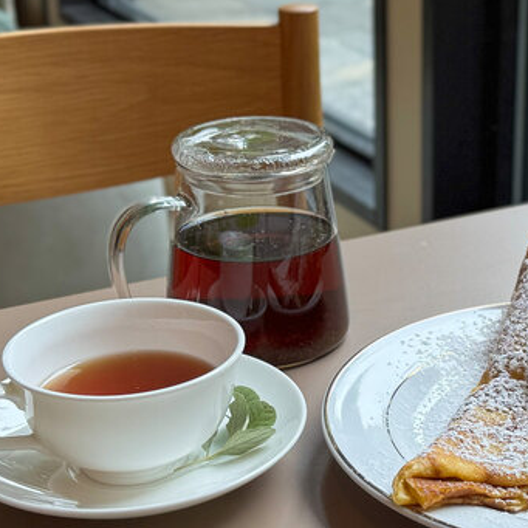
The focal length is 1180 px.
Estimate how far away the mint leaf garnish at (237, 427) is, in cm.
65.3
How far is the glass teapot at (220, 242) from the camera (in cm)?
73.6
